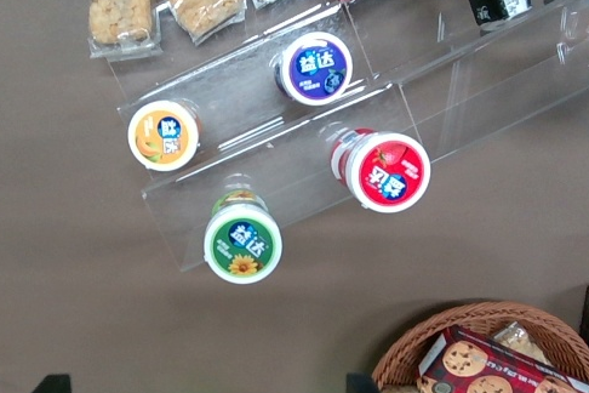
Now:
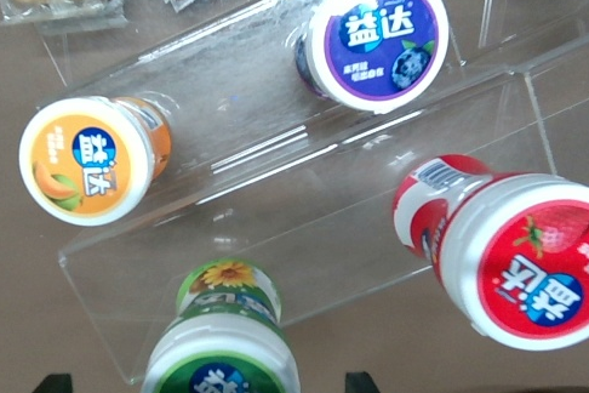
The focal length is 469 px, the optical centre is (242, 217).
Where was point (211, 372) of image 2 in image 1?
[238, 227]
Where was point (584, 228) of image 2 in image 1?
[403, 153]
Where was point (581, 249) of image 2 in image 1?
[402, 162]
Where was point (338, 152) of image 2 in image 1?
[299, 129]
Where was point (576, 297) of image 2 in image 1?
[403, 185]
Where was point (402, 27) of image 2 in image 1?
[328, 62]
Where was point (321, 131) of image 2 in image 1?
[290, 118]
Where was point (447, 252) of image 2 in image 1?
[347, 169]
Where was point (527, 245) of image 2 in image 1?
[379, 161]
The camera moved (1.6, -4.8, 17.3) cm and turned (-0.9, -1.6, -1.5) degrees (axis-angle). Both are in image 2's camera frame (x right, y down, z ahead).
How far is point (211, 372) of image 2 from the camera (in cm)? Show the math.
In image 1: (238, 227)
Lens distortion: small
Corrected for the turn = (238, 227) rotated by (0.9, 1.6, 1.5) degrees = (251, 220)
Disparity in y = 220 - 372 = -152 px
Pixels from centre = 220 - 217 = 3 px
Depth = (focal length · move down - pixels from centre · move ahead) / disparity = (469 · (-4.8) - 3 · 17.3) / (-152) = (-2251.2 - 51.9) / (-152) = -2303.1 / (-152) = 15.2 cm
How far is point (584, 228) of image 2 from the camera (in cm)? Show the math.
In image 1: (403, 153)
Lens distortion: small
Corrected for the turn = (403, 153) rotated by (0.9, 1.6, 1.5) degrees = (420, 149)
Disparity in x = 420 - 584 = -164 px
Pixels from centre = 420 - 242 = 178 px
Depth = (focal length · move right - pixels from centre · move ahead) / disparity = (469 · 1.6 - 178 · 17.3) / (-164) = (750.4 - 3079.4) / (-164) = -2329 / (-164) = 14.2 cm
